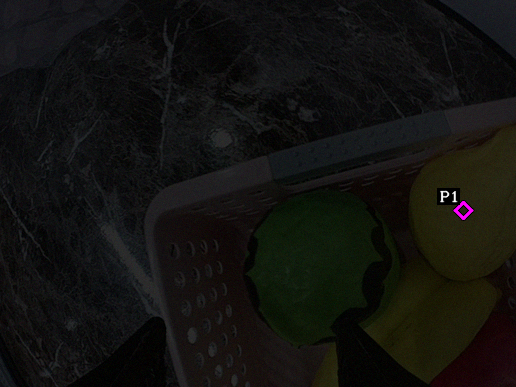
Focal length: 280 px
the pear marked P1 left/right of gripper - Right.
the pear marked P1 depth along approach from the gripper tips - 2.3 centimeters.
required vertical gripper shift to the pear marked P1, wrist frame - 3.9 centimeters up.
